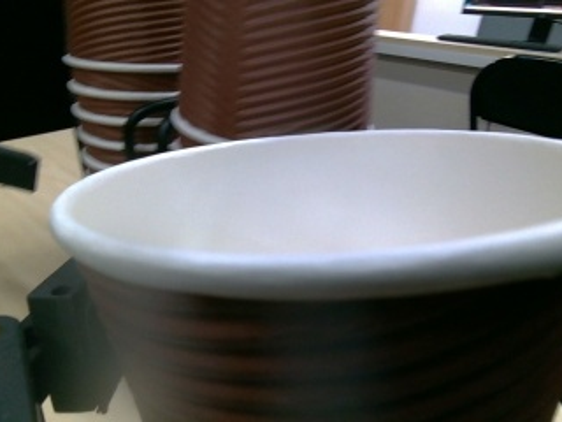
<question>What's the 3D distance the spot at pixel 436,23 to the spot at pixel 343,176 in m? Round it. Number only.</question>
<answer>2.11</answer>
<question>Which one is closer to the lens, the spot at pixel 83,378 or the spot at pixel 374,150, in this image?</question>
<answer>spot at pixel 83,378</answer>
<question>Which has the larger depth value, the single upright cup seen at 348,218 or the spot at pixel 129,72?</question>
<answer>spot at pixel 129,72</answer>
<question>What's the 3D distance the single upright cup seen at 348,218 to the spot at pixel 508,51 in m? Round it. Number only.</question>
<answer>1.57</answer>
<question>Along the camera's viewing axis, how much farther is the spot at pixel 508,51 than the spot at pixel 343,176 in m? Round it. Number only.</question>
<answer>1.23</answer>
